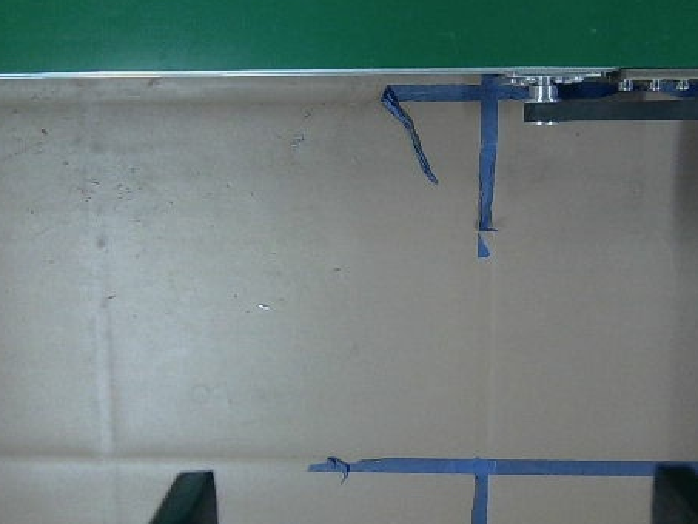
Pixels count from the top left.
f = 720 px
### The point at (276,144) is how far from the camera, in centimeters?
43.9 centimeters

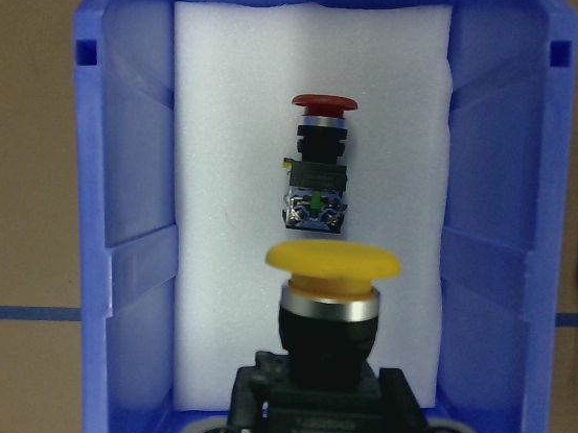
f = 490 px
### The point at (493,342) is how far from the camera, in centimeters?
24.7 centimeters

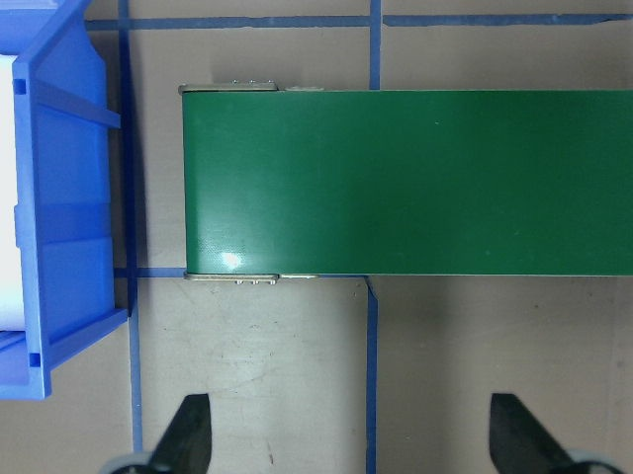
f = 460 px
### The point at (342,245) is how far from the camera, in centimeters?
39.5 centimeters

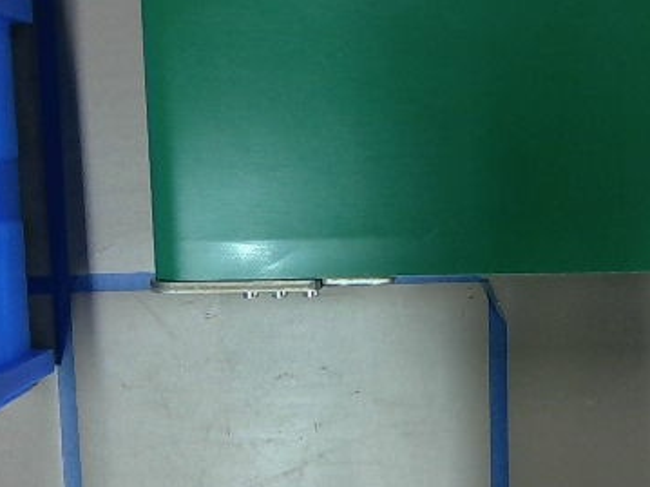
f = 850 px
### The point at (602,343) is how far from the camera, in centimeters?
45.7 centimeters

